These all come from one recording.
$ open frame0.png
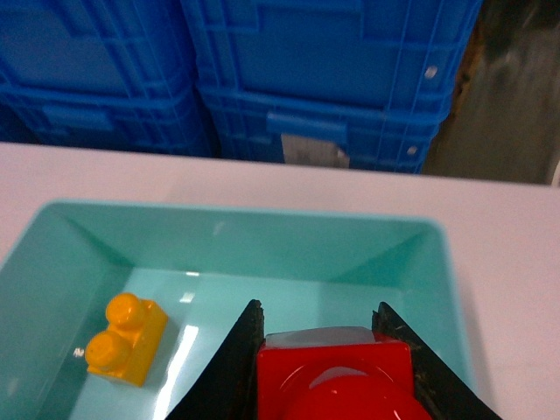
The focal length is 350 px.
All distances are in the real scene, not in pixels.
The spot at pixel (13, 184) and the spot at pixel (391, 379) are 53.7 cm apart.
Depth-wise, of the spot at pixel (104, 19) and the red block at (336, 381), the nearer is the red block at (336, 381).
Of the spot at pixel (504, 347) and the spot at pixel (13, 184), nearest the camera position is the spot at pixel (504, 347).
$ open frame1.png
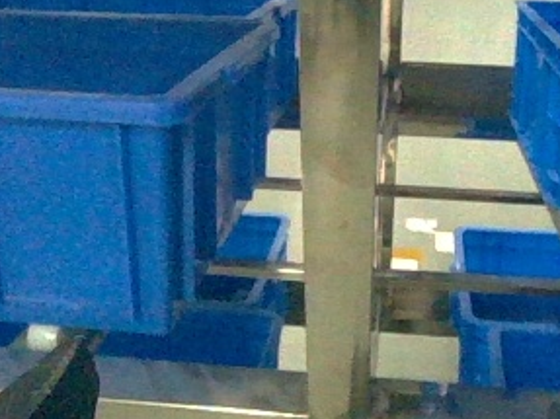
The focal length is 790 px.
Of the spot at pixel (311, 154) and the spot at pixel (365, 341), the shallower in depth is the spot at pixel (311, 154).
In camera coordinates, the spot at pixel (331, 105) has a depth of 37.1 cm.
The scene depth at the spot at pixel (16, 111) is 49.4 cm.
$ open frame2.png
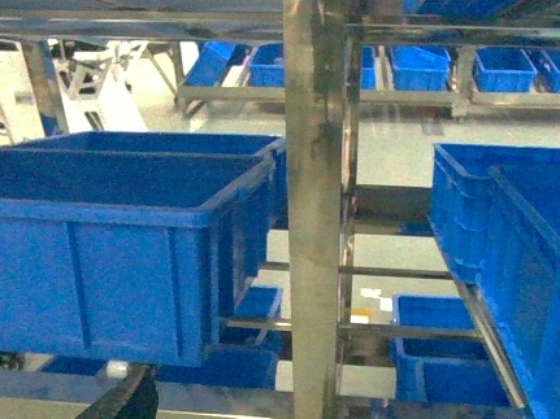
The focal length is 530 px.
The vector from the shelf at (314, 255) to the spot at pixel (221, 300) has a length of 22.4 cm.
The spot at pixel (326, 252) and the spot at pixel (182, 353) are 23.5 cm apart.
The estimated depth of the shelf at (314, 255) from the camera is 38.6 cm.
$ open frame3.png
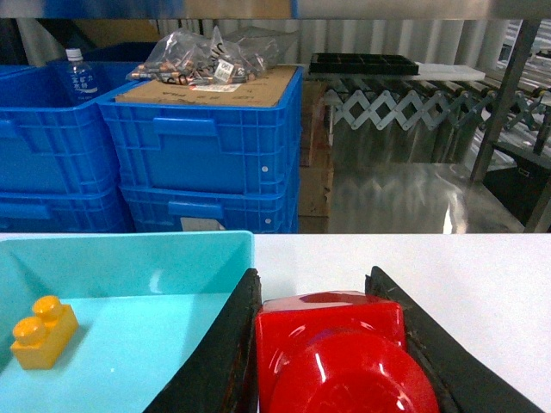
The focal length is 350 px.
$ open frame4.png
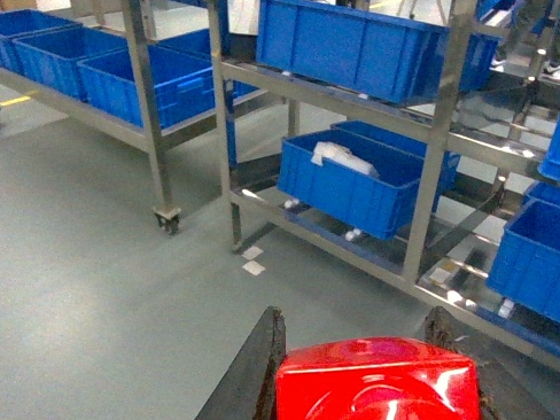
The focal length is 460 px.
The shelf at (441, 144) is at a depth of 90.1 cm.
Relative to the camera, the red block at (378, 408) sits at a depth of 6.4 cm.
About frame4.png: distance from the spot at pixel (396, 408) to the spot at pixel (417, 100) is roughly 105.9 cm
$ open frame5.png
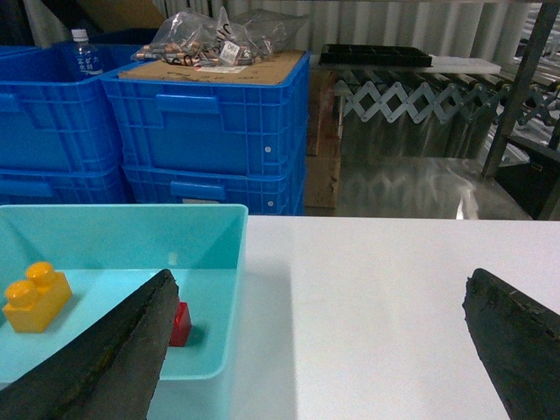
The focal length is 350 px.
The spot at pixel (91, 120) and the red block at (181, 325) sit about 42.0 cm from each other.
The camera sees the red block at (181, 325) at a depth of 36.1 cm.
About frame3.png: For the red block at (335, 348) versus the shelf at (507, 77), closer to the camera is the red block.
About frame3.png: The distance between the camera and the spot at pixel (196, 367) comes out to 6.5 cm.
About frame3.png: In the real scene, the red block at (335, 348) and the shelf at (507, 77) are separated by 138.2 cm, point to point.
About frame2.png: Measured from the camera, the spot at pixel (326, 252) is 38.4 cm away.
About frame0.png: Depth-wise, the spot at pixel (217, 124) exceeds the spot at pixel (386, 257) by 21.9 cm.
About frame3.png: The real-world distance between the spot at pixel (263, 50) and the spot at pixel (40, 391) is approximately 75.2 cm.
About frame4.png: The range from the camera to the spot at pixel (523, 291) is 104.9 cm.
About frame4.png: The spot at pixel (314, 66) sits 110.6 cm from the camera.
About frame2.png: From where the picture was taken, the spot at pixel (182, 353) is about 53.9 cm away.
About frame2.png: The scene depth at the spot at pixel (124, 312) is 53.4 cm.
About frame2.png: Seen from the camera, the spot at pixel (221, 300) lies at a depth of 58.1 cm.
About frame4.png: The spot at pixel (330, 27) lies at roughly 104.2 cm from the camera.
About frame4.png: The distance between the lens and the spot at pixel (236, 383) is 7.5 cm.
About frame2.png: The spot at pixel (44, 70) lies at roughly 113.2 cm from the camera.
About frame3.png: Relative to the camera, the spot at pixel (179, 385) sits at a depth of 6.2 cm.
